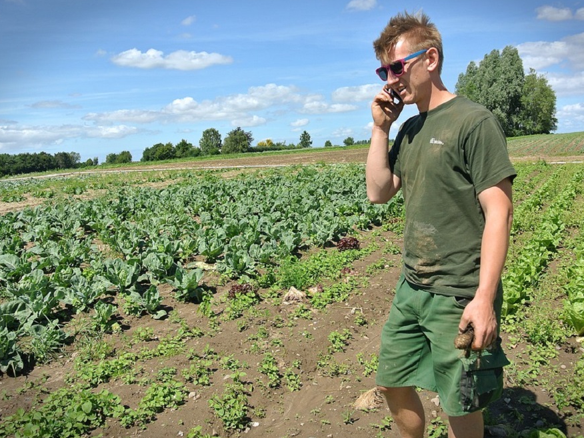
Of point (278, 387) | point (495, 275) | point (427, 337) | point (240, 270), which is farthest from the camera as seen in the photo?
point (240, 270)

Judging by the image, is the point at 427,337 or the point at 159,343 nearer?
the point at 427,337

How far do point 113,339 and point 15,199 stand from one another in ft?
48.3

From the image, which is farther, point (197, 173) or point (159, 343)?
point (197, 173)

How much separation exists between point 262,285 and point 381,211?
4.51 meters

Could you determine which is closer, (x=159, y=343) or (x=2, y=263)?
(x=159, y=343)

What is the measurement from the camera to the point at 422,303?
2533 mm

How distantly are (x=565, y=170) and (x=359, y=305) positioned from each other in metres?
17.3

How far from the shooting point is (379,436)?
360cm

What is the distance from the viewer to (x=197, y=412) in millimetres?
4045

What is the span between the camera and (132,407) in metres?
4.15

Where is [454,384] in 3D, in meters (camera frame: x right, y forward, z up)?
(0.78, 2.39, -0.79)

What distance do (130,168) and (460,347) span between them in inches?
1606

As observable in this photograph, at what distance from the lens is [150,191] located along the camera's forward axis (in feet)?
52.2

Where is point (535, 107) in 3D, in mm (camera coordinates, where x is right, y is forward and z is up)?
(38650, 78860, 17659)

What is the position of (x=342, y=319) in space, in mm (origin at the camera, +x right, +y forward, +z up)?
(566, 5639, -1124)

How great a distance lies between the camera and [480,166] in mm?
2237

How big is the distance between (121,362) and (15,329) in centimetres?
173

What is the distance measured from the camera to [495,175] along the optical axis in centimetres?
219

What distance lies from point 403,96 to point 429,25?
1.17 feet

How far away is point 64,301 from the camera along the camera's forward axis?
19.7ft

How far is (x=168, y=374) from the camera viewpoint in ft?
15.0

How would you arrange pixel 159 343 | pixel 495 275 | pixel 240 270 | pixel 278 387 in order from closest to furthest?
pixel 495 275 < pixel 278 387 < pixel 159 343 < pixel 240 270
